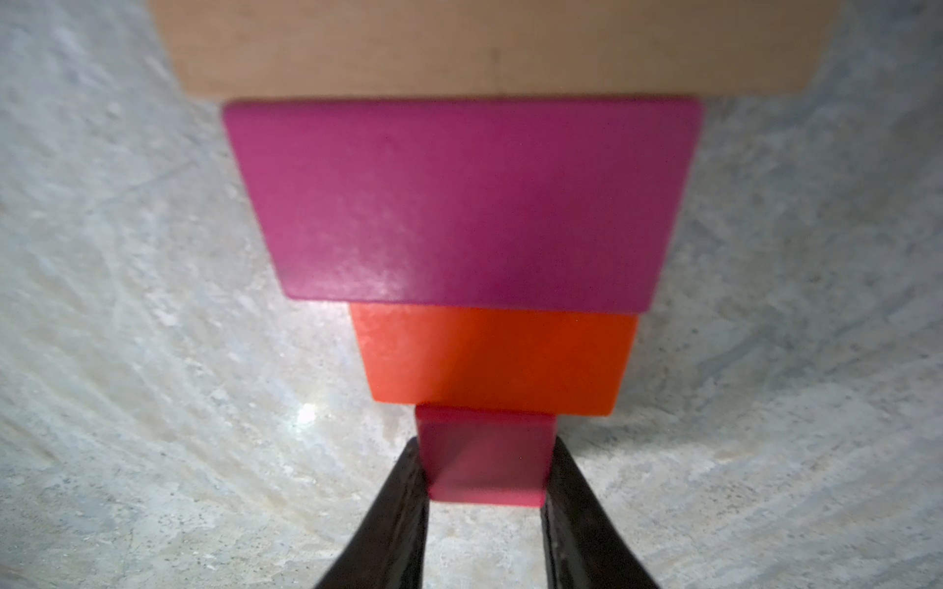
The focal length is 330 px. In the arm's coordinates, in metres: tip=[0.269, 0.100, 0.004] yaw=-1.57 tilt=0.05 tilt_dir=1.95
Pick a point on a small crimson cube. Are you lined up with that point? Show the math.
Small crimson cube: at (487, 468)
Spot straight below the gripper: (481, 480)
Offset right in the image ≈ 0.002 m
Offset up in the image ≈ 0.014 m
Image right, in the arm's axes = (cos(yaw), sin(yaw)) = (cos(-1.57), sin(-1.57)) = (0.001, -1.000)
Image up, in the arm's axes = (-sin(yaw), cos(yaw)) = (1.000, 0.001)
Move = offset right × image right + offset up × image up = 0.002 × (0.001, -1.000) + 0.014 × (1.000, 0.001) = (0.014, -0.002) m
Goal = tip + move = (0.269, 0.100) + (0.014, -0.002) = (0.283, 0.098) m
Length of the move = √(0.014² + (-0.002)²) = 0.014 m
Lined up (within 0.02 m)? 0.014 < 0.02, so yes
